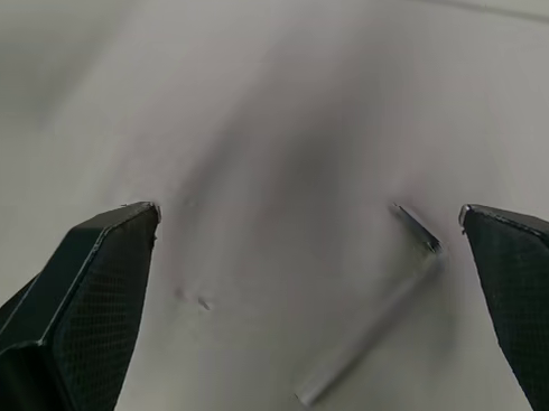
1. What is the depth value of point column 420, row 267? Tell me briefly.
About 0.141 meters.
2. Range to point column 72, row 232? Tell me briefly.
Depth: 0.075 meters.
3. How do point column 21, row 366 and point column 136, row 136 compare, which is closer to the camera? Tell me briefly.
That would be point column 21, row 366.
